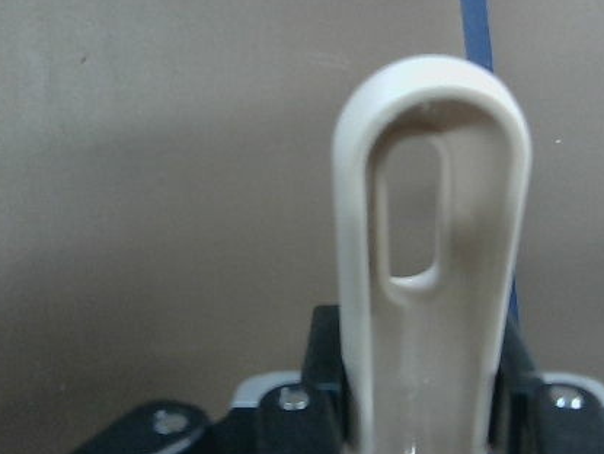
Of pixel 358,377 and pixel 269,363, the one farther from the camera is pixel 269,363.
The image puts pixel 152,200 at a depth of 23.4 cm.
The distance from pixel 245,425 to pixel 358,377 is 2.8 cm.
Pixel 585,114 sits 24.2 cm from the camera.
The distance from the camera to pixel 370,163 is 12.7 cm.
The camera is separated from pixel 245,425 by 11.3 cm.
A string stretched from pixel 518,419 to pixel 152,200 would measure 15.1 cm.
The real-world distance between pixel 370,163 and pixel 269,363 is approximately 12.9 cm.
